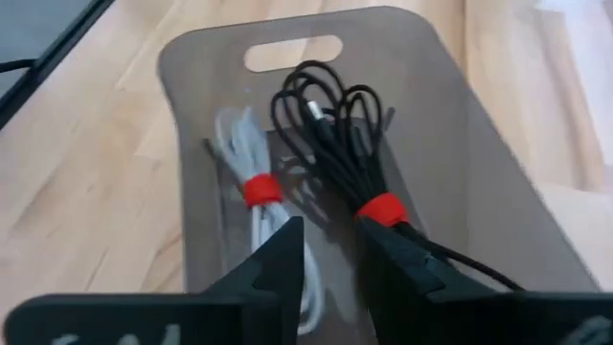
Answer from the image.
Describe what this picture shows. A grey tray on a wooden surface holds a white cable bundle and a black cable bundle, each wrapped with a red tie, with dark gripper fingers in the foreground.
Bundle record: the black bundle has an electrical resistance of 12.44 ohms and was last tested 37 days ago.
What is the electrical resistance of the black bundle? The black bundle's electrical resistance is 12.44 ohms.
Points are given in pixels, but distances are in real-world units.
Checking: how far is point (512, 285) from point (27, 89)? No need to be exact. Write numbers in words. three hundred thirty-four millimetres
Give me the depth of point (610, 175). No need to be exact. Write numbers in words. two hundred twelve millimetres
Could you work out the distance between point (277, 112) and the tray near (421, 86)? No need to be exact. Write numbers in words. eighty-five millimetres
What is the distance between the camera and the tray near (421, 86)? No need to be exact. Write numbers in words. one hundred seventy-nine millimetres
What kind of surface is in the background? It is a light wooden surface.
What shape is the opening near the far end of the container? It is a long slot with rounded ends.
